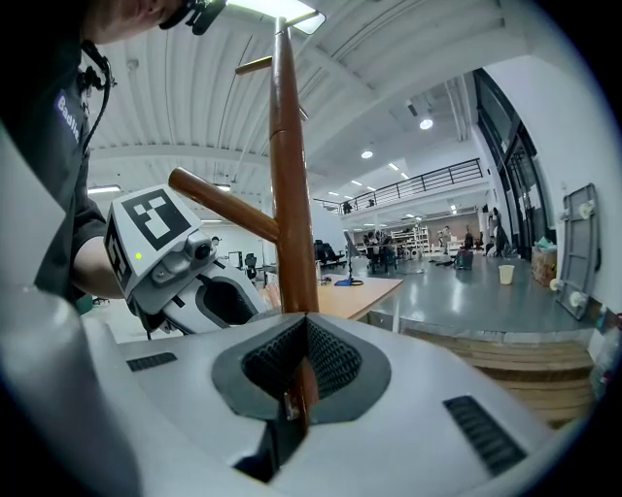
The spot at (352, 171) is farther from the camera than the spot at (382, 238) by 2.1 meters.
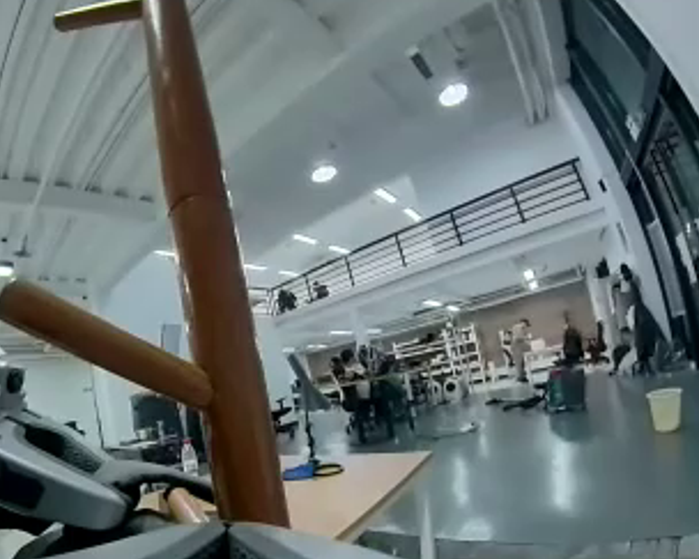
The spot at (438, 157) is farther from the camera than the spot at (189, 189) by 6.9 meters.
